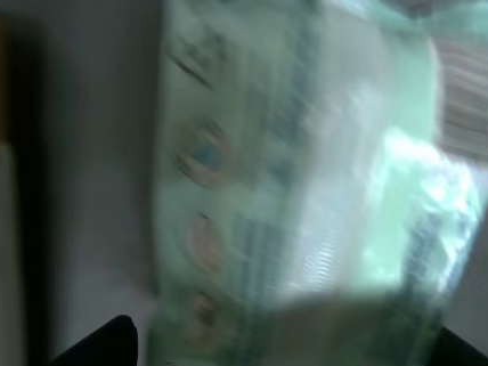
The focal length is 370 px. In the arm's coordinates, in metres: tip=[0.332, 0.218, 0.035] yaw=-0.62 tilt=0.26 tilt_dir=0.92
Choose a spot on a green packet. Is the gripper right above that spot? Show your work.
Green packet: pixel (347, 104)
Spot straight below the gripper: (264, 337)
Gap right in the image ≈ 0.014 m
Gap up in the image ≈ 0.056 m
Image right, in the arm's axes = (cos(yaw), sin(yaw)) = (cos(-0.62), sin(-0.62)) = (0.814, -0.581)
Image up, in the arm's axes = (-sin(yaw), cos(yaw)) = (0.581, 0.814)
Move = gap right × image right + gap up × image up = 0.014 × (0.814, -0.581) + 0.056 × (0.581, 0.814) = (0.044, 0.037) m
New position = tip + move = (0.332, 0.218) + (0.044, 0.037) = (0.376, 0.255) m
Length of the move = √(0.044² + 0.037²) = 0.057 m
Lined up (within 0.02 m)? 0.057 ≥ 0.02, so no
